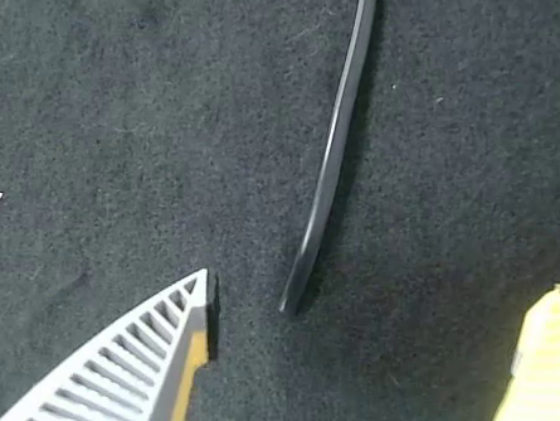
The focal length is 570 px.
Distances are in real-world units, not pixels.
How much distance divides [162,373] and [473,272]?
7.4 cm

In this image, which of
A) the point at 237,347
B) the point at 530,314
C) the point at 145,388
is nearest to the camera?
the point at 145,388

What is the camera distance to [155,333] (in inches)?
4.21

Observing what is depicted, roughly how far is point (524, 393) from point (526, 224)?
5.0cm

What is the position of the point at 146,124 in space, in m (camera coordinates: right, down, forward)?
(-0.037, -0.024, 0.156)

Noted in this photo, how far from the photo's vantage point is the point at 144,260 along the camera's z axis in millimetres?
153

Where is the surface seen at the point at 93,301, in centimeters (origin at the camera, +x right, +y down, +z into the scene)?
(-5.1, 2.5, 15.5)

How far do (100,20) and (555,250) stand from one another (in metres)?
0.133

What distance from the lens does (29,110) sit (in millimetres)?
167

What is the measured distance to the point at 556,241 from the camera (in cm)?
12.8

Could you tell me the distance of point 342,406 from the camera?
0.136m

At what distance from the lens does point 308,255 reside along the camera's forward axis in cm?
14.1

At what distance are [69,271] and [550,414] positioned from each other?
122 millimetres

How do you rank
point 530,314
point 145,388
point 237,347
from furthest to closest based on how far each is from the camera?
point 237,347 → point 530,314 → point 145,388

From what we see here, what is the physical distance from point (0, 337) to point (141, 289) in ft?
0.155

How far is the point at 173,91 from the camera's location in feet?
0.509

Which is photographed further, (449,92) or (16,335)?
(16,335)

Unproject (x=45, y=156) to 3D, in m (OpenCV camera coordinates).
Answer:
(-0.069, -0.016, 0.164)

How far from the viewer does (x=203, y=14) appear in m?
0.155

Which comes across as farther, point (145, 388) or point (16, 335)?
point (16, 335)

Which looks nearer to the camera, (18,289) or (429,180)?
(429,180)

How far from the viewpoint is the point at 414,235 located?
136mm
